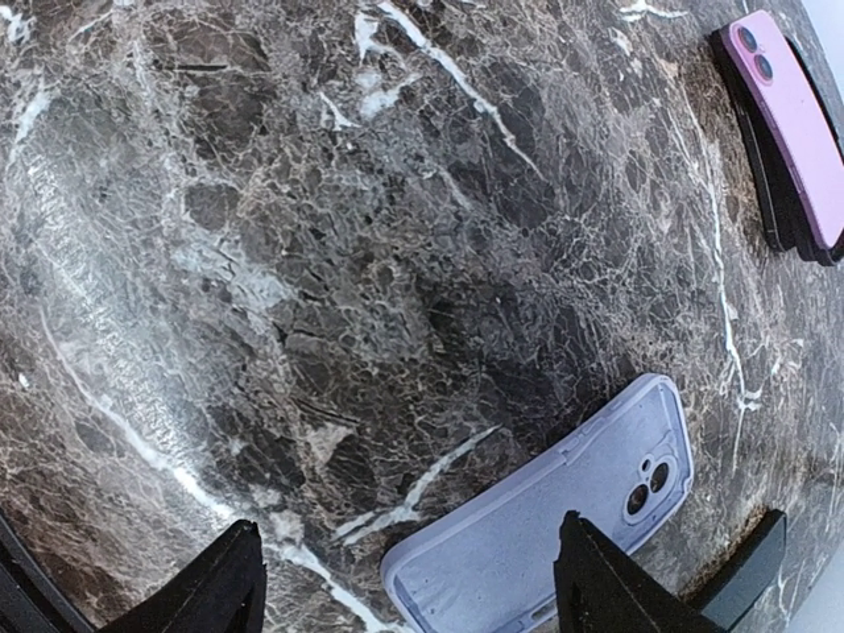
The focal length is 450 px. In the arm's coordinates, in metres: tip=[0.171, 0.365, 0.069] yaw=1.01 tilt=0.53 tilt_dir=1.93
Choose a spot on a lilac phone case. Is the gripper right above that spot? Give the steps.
Lilac phone case: at (541, 516)
Going straight down, the gripper lands at: (356, 465)
Offset right in the picture ≈ 0.075 m
Offset up in the picture ≈ -0.032 m
Picture right, in the arm's axes = (cos(yaw), sin(yaw)) = (cos(1.01), sin(1.01)) = (0.532, 0.847)
Picture up, in the arm's axes = (-sin(yaw), cos(yaw)) = (-0.847, 0.532)
Move = offset right × picture right + offset up × picture up = 0.075 × (0.532, 0.847) + (-0.032) × (-0.847, 0.532) = (0.067, 0.047) m
New position = tip + move = (0.171, 0.365) + (0.067, 0.047) = (0.238, 0.412) m
Length of the move = √(0.067² + 0.047²) = 0.082 m
Lined up (within 0.02 m)? 0.082 ≥ 0.02, so no
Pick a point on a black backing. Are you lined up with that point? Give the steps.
Black backing: at (754, 147)
Going straight down, the gripper lands at: (356, 465)
Offset right in the picture ≈ 0.233 m
Offset up in the picture ≈ 0.148 m
Picture right, in the arm's axes = (cos(yaw), sin(yaw)) = (cos(1.01), sin(1.01)) = (0.532, 0.847)
Picture up, in the arm's axes = (-sin(yaw), cos(yaw)) = (-0.847, 0.532)
Move = offset right × picture right + offset up × picture up = 0.233 × (0.532, 0.847) + 0.148 × (-0.847, 0.532) = (-0.001, 0.276) m
New position = tip + move = (0.171, 0.365) + (-0.001, 0.276) = (0.170, 0.641) m
Length of the move = √((-0.001)² + 0.276²) = 0.276 m
Lined up (within 0.02 m)? 0.276 ≥ 0.02, so no
